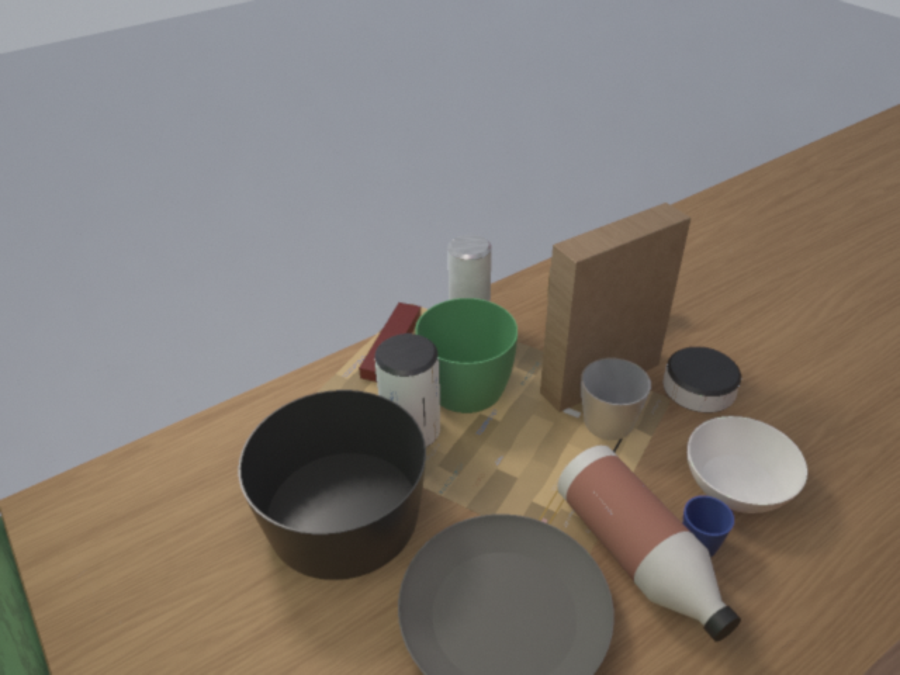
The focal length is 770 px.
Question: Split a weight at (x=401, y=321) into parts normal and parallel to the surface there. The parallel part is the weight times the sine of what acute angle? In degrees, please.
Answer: 1

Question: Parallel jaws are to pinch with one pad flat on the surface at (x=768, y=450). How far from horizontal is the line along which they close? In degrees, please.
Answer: 31

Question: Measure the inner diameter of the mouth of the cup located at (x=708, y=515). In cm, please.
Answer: 4.2

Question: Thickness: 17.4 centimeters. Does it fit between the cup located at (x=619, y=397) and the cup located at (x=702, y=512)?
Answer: nope

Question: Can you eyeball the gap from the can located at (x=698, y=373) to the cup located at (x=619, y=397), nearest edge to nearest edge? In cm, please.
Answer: 5.2

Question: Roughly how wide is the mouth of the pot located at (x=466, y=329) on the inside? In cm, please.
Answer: 11.3

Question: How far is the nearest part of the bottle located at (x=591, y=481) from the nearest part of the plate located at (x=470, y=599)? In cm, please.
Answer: 1.8

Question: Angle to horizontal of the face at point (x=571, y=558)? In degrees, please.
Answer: 34

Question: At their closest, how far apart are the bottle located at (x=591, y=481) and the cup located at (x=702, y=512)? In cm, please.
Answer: 0.6

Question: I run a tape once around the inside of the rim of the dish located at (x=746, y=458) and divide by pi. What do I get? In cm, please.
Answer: 11.4

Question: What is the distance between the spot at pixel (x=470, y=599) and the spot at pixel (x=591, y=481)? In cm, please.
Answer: 15.9

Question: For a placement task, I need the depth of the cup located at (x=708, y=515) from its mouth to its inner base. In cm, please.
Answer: 4.3

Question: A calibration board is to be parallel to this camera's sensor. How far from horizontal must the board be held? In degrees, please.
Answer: 49

